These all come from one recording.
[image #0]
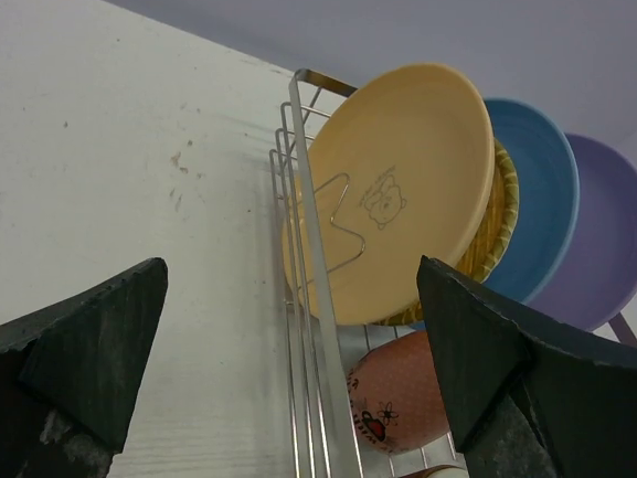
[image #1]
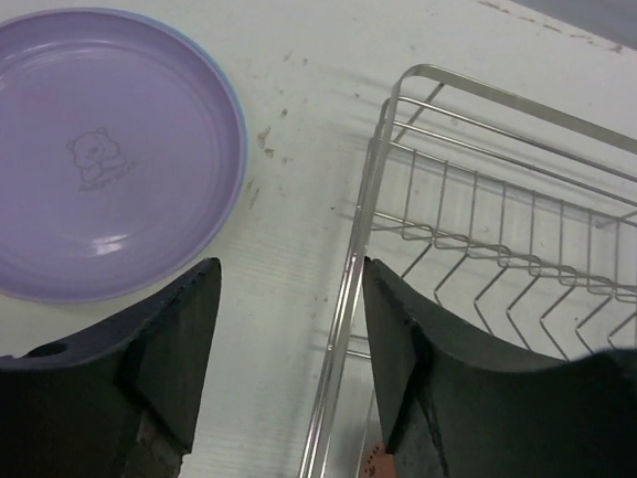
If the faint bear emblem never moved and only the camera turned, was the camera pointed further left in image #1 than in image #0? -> no
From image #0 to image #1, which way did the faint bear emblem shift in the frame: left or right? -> left
